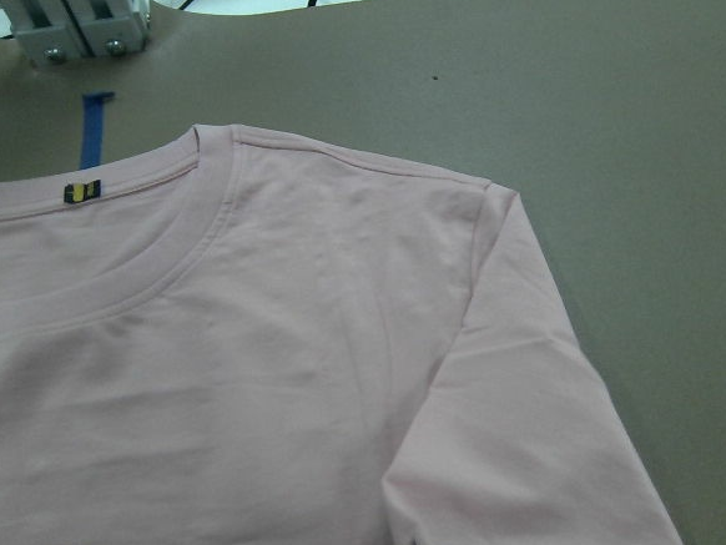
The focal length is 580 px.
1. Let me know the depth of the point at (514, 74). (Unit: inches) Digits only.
12.7
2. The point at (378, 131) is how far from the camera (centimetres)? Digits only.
30.2
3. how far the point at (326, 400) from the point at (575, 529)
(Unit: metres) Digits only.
0.099
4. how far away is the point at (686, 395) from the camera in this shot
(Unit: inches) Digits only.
8.8
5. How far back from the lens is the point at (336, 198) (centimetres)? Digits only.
27.8
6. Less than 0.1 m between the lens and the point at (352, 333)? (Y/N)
N
